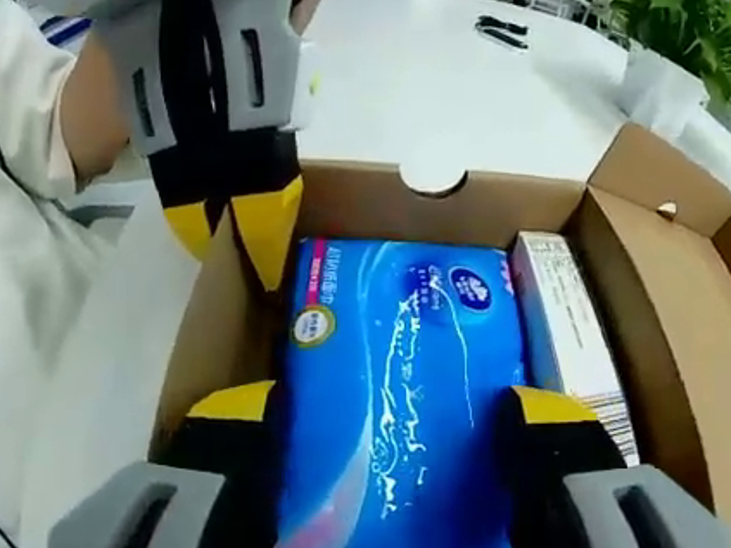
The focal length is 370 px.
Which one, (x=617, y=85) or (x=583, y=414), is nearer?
(x=583, y=414)

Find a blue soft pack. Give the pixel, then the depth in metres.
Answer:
[396,401], 0.116 metres

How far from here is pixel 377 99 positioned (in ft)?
1.216

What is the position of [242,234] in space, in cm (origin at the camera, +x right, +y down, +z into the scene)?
(-4.6, -1.4, 13.2)

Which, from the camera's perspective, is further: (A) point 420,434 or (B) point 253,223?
(B) point 253,223

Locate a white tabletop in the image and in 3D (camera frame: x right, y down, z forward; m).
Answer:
(455,99), at (0.107, -0.206, 0.390)

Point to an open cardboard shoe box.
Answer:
[697, 324]

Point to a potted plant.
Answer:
(683,12)

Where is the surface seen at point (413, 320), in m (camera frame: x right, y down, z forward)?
(0.018, 0.018, 0.136)

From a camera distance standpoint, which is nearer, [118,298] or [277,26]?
[277,26]

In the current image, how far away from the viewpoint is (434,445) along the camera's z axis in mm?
107

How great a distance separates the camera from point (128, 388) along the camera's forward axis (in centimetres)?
17.0

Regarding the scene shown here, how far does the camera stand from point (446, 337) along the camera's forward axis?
0.132m

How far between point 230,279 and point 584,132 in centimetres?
44.6

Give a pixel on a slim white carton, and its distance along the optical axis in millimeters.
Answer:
(571, 332), 126 millimeters

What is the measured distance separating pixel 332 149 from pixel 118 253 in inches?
7.85

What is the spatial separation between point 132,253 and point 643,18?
677 millimetres

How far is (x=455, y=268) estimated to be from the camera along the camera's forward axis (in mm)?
153

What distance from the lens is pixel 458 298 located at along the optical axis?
143mm

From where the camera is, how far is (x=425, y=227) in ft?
0.533

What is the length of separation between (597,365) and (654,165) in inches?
4.35

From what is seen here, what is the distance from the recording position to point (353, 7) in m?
0.709
